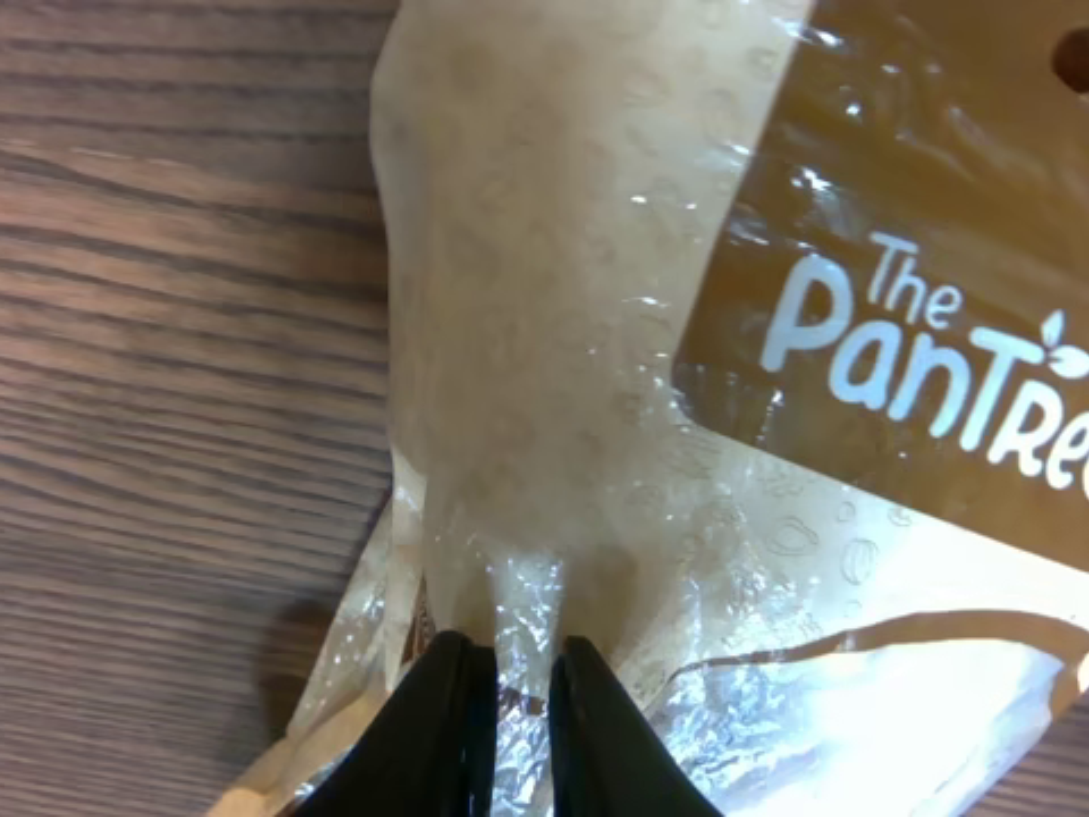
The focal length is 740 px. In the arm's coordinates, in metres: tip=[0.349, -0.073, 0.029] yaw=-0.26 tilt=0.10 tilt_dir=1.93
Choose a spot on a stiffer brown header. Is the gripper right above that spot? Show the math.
Stiffer brown header: at (944, 386)
Spot straight below the gripper: (507, 671)
Gap right in the image ≈ 0.051 m
Gap up in the image ≈ 0.038 m
Image right, in the arm's axes = (cos(yaw), sin(yaw)) = (cos(-0.26), sin(-0.26)) = (0.966, -0.257)
Image up, in the arm's axes = (-sin(yaw), cos(yaw)) = (0.257, 0.966)
Move = gap right · image right + gap up · image up = 0.051 · (0.966, -0.257) + 0.038 · (0.257, 0.966) = (0.059, 0.024) m
Target = tip + move = (0.349, -0.073) + (0.059, 0.024) = (0.408, -0.049) m
Distance to move = √(0.059² + 0.024²) = 0.064 m
Lined up (within 0.02 m)? 0.064 ≥ 0.02, so no
